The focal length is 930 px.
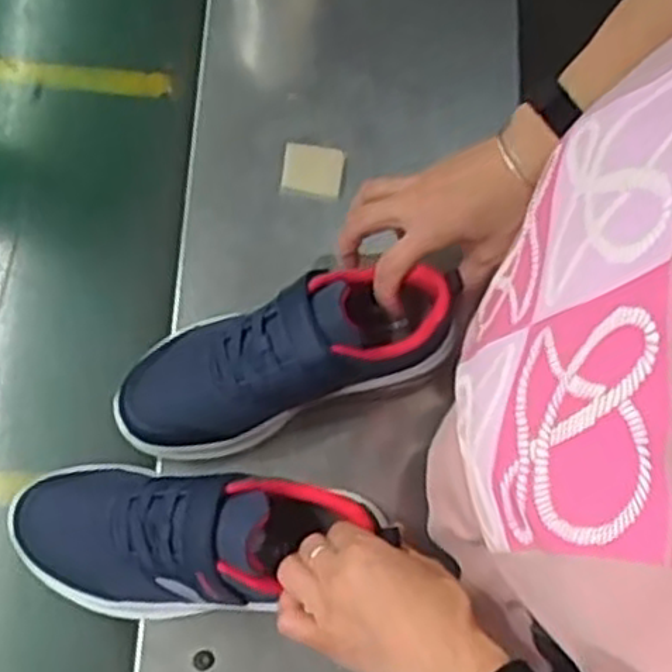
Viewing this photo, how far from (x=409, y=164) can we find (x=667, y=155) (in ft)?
1.515

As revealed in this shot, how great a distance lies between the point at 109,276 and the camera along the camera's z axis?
0.797m

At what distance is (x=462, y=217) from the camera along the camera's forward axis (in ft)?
2.017

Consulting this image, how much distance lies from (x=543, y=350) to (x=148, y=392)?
0.334 meters

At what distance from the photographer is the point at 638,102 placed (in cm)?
38.0

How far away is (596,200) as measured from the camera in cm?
37.4

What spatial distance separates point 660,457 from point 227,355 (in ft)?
1.229

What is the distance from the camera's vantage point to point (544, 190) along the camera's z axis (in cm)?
42.7

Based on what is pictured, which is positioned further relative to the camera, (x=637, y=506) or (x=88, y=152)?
(x=88, y=152)

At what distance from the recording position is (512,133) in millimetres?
629

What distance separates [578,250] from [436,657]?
229mm

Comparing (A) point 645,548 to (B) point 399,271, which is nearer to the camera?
(A) point 645,548

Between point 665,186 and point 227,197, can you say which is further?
point 227,197

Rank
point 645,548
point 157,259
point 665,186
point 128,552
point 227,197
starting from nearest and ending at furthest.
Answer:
1. point 645,548
2. point 665,186
3. point 128,552
4. point 227,197
5. point 157,259

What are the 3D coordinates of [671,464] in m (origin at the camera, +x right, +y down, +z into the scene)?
(0.103, 0.039, 0.284)

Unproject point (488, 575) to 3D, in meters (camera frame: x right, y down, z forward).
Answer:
(0.091, 0.144, 0.554)

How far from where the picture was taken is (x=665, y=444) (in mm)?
290

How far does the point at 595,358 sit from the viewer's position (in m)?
0.338

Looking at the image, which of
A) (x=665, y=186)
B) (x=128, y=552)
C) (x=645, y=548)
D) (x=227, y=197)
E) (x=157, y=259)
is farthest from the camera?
(x=157, y=259)

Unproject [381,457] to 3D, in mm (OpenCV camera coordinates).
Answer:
(41, 111, 851)

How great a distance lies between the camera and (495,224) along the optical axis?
619 millimetres

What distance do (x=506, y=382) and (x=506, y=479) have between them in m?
0.049

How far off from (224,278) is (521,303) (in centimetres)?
35.1
